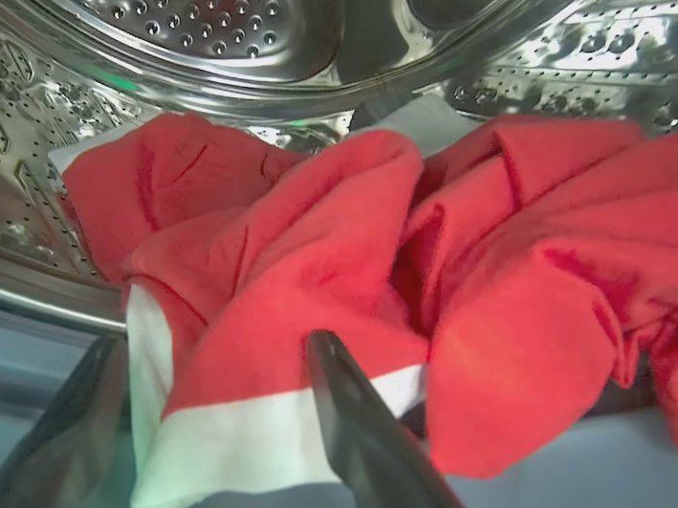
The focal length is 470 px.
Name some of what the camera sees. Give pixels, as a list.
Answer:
- clothes (528,247)

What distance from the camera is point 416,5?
354 mm

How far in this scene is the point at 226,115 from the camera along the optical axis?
14.19 inches

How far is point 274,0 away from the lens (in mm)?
347

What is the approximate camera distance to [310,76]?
0.386m

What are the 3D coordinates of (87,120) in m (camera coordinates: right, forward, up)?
(-0.158, 0.279, 0.087)

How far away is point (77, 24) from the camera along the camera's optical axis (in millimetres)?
313

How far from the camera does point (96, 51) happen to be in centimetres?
32.2

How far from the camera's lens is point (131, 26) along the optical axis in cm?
33.2

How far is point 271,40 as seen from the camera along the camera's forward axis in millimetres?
365

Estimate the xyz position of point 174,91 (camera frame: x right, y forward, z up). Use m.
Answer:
(-0.123, 0.347, 0.124)
